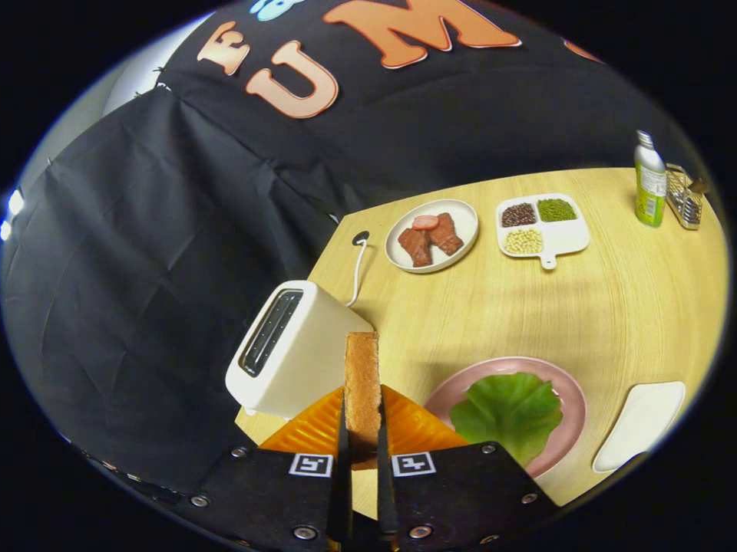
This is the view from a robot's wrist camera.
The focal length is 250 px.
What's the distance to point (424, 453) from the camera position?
From the look of it, point (424, 453) is 6.4cm from the camera.
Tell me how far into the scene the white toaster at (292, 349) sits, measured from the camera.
The white toaster at (292, 349) lies at roughly 28.3cm from the camera.
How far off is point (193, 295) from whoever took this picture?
Point (193, 295) has a depth from the camera of 73.3cm.
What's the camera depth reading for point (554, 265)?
From where the picture was taken, point (554, 265) is about 30.1cm away.
